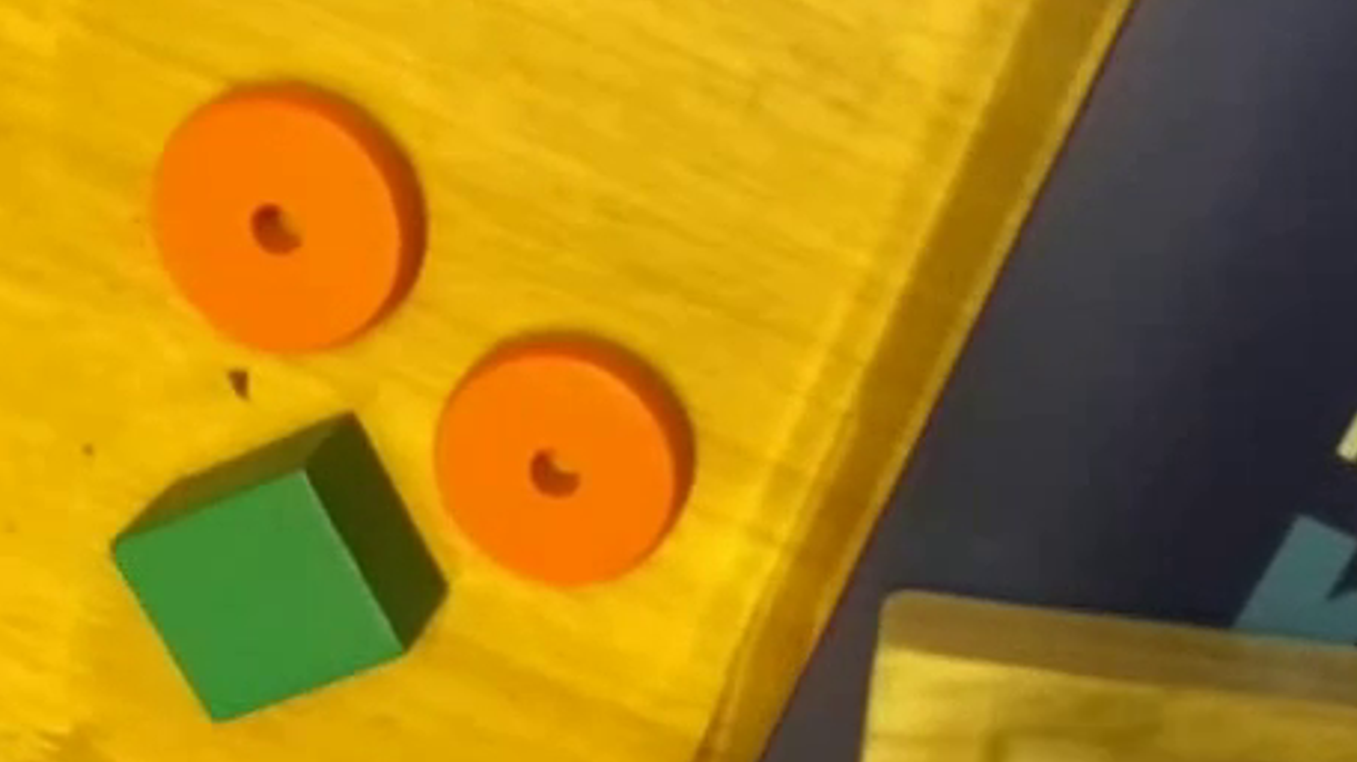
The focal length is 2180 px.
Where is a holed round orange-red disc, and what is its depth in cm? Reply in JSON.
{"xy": [281, 174], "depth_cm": 30.0}
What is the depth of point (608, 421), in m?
0.31
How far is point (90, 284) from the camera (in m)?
0.32
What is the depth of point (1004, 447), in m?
0.19
